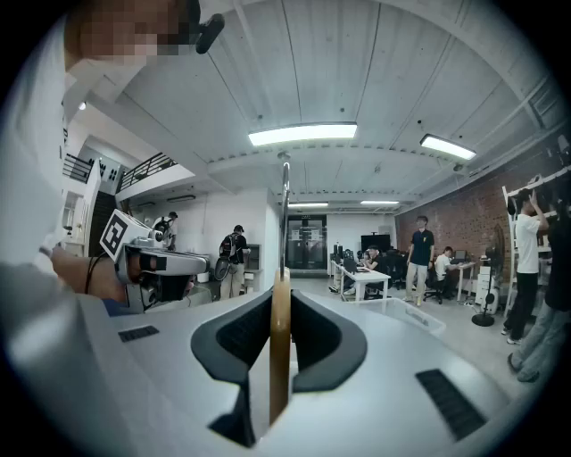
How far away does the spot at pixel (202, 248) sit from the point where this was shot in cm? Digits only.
339
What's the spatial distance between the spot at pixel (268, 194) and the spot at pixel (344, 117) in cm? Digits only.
258
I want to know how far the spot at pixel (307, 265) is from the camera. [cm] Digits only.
521
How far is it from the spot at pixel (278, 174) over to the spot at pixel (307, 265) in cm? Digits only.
370
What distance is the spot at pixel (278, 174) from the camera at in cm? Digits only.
291
